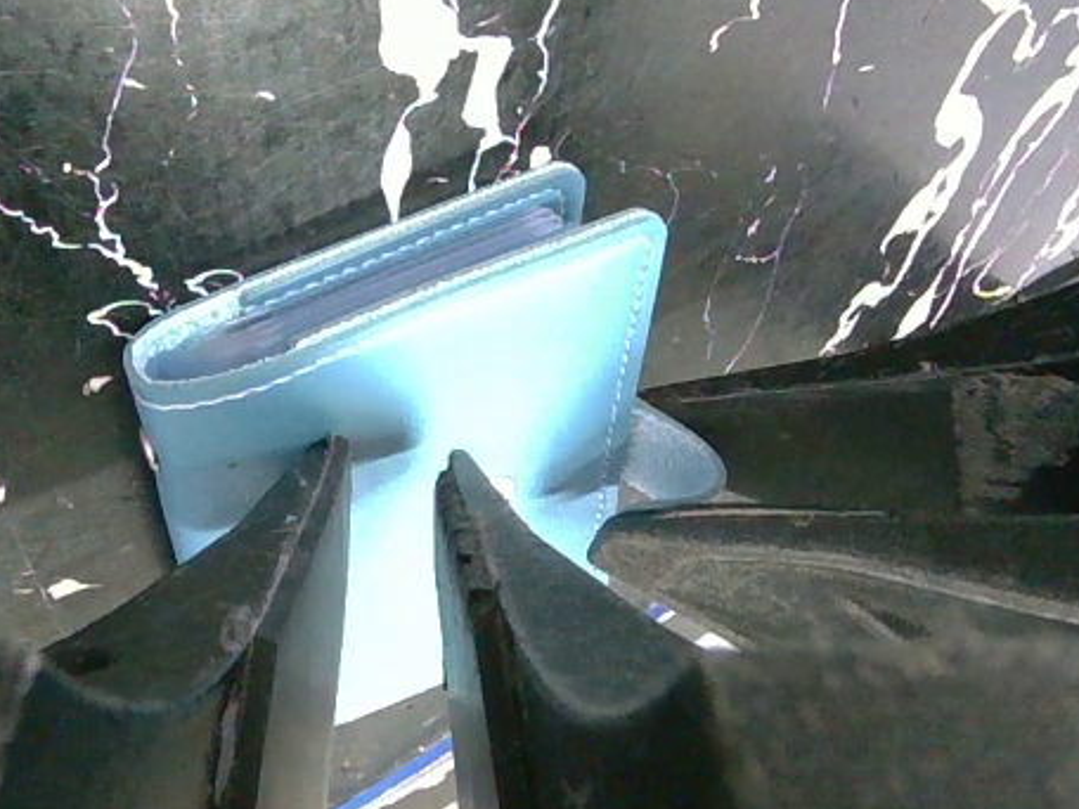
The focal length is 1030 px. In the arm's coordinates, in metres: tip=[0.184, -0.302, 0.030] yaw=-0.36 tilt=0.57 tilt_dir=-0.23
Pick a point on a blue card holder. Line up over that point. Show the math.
Blue card holder: at (448, 334)
Spot straight below the gripper: (378, 449)
Error right in the image ≈ 0.011 m
Error up in the image ≈ 0.019 m
Image right, in the arm's axes = (cos(yaw), sin(yaw)) = (cos(-0.36), sin(-0.36)) = (0.936, -0.352)
Image up, in the arm's axes = (-sin(yaw), cos(yaw)) = (0.352, 0.936)
Move = error right · image right + error up · image up = 0.011 · (0.936, -0.352) + 0.019 · (0.352, 0.936) = (0.017, 0.014) m
Goal = tip + move = (0.184, -0.302) + (0.017, 0.014) = (0.201, -0.288) m
Distance to move = √(0.017² + 0.014²) = 0.022 m
Already lined up (within 0.02 m)? 0.022 ≥ 0.02, so no
